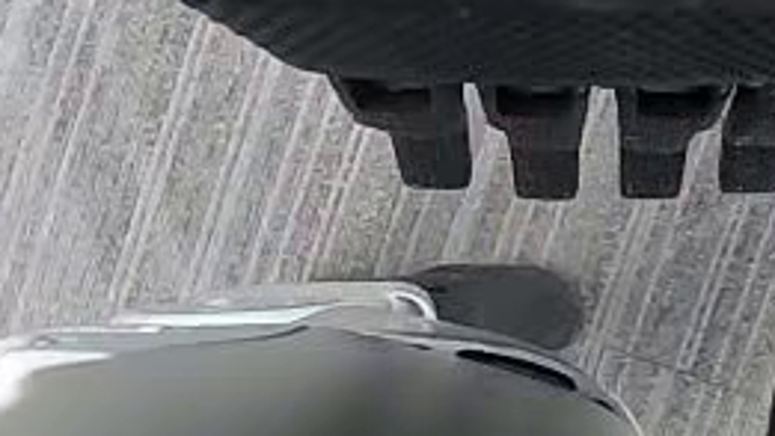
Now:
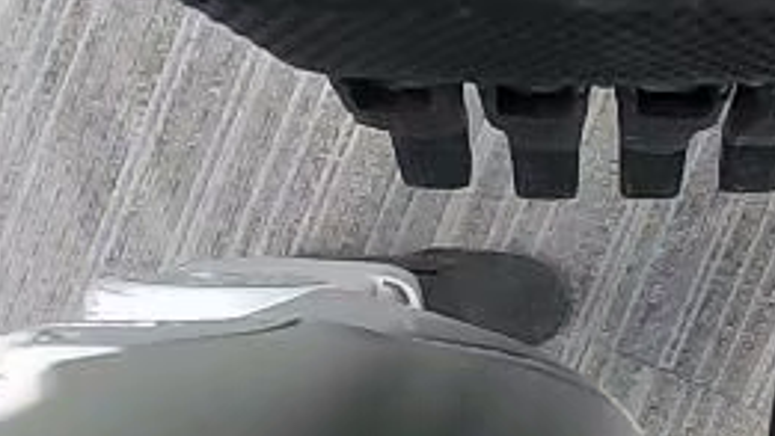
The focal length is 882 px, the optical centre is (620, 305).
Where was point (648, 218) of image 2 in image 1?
[655, 220]
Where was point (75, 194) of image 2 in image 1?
[91, 238]
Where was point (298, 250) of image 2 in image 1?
[309, 276]
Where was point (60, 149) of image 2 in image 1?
[75, 196]
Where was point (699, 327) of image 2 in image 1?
[714, 327]
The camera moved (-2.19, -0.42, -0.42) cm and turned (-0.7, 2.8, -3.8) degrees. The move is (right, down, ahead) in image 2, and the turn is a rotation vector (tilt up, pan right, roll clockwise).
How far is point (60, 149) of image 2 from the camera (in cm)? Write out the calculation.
Match in image 1: (75, 196)
Lens distortion: small
Without the rotation = (75, 196) rotated by (0.7, -2.8, 3.8) degrees = (22, 143)
Disparity in x = 22 − 60 = -38 px
Pixels from centre = 22 − 620 = -598 px
Depth = (focal length × move right − pixels from centre × move ahead) / disparity = (882 × (-2.19) − (-598) × (-0.42)) / (-38) = (-1931.58 − 251.16) / (-38) = -2182.74 / (-38) = 57.4 cm
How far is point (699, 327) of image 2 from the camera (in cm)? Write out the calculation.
Match in image 1: (714, 327)
Lens distortion: small
Without the rotation = (714, 327) rotated by (0.7, -2.8, 3.8) degrees = (669, 321)
Disparity in x = 669 − 699 = -30 px
Pixels from centre = 669 − 620 = 49 px
Depth = (focal length × move right − pixels from centre × move ahead) / disparity = (882 × (-2.19) − 49 × (-0.42)) / (-30) = (-1931.58 − (-20.58)) / (-30) = -1911 / (-30) = 63.7 cm
